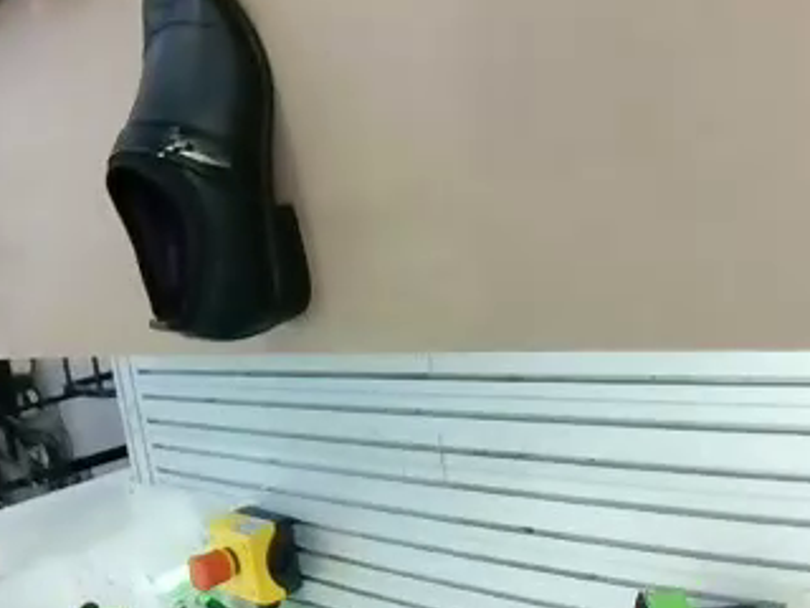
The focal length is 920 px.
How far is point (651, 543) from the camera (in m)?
0.61
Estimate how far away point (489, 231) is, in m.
0.48
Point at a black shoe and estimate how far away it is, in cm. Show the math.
Location: (216, 241)
Endpoints: (110, 161), (272, 130)
Apparent size = √((272 − 110)² + (161 − 130)²) = 165 px
Actual size ≈ 10.4 cm
Distance = focal length × actual size ÷ apparent size = 920 × 10.4 ÷ 165 = 58.0 cm
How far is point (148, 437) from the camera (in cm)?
107.4
